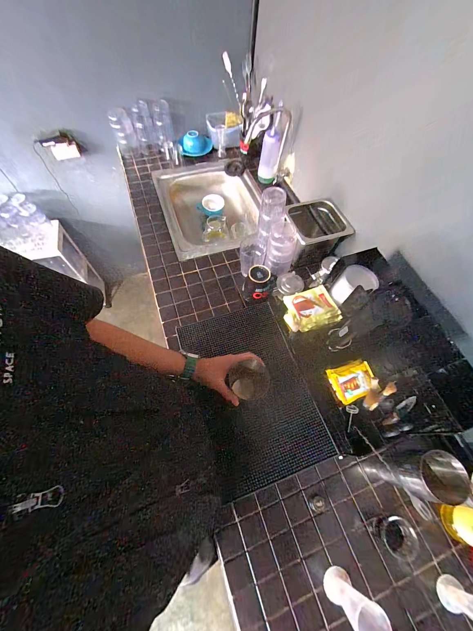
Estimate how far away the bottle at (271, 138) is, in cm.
91.1
